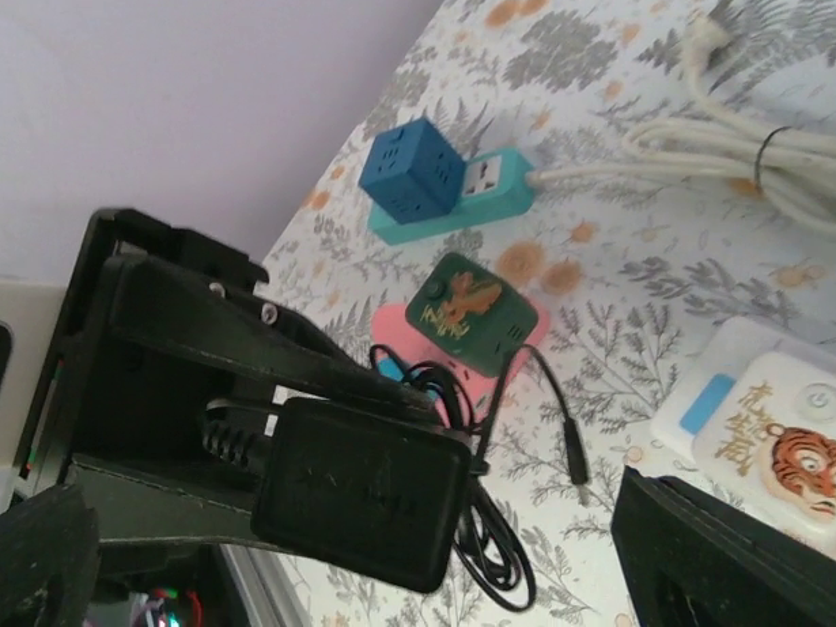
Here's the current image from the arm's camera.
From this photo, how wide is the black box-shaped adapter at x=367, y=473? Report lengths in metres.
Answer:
0.034
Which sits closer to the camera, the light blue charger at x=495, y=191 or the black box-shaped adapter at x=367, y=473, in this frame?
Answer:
black box-shaped adapter
